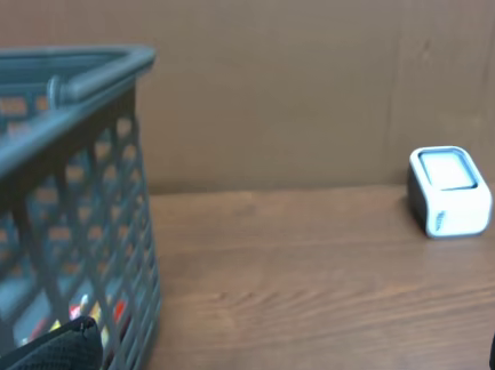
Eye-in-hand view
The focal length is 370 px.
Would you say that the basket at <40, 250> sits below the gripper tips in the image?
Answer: no
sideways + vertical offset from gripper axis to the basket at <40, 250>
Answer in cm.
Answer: 12.3 cm to the left / 2.8 cm down
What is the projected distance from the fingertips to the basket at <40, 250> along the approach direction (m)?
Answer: 0.083 m
